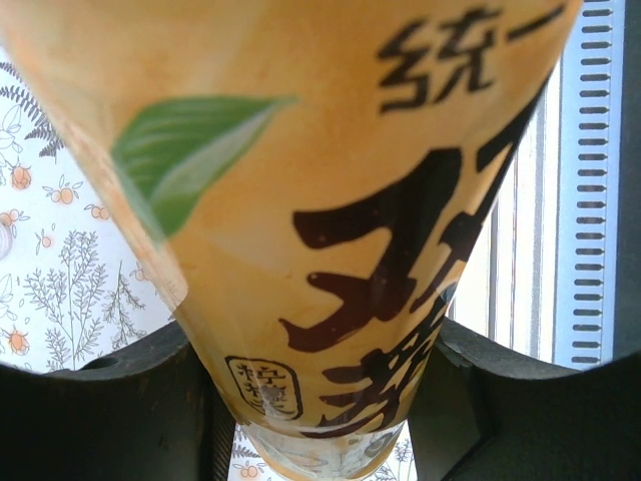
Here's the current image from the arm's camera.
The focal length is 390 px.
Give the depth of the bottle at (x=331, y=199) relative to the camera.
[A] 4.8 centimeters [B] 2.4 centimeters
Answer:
[A] 4.8 centimeters
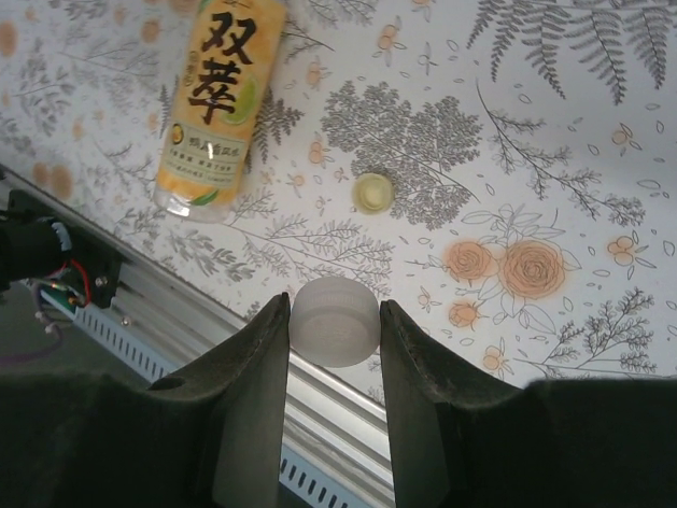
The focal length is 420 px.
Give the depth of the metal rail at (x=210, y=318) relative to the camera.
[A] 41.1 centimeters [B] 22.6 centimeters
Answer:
[A] 41.1 centimeters
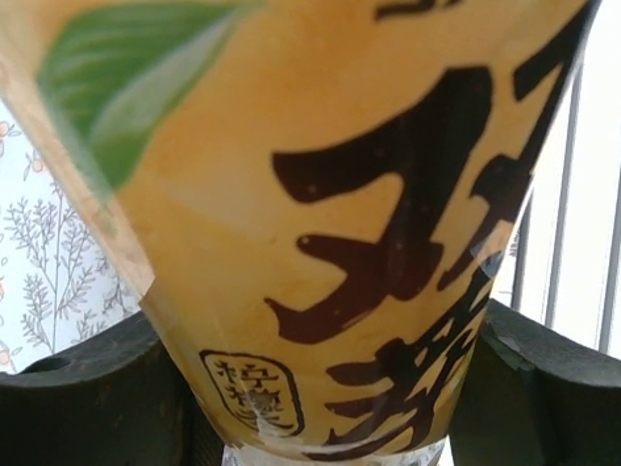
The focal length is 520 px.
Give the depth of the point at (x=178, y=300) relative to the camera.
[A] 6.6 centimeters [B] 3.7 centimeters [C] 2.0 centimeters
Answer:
[A] 6.6 centimeters
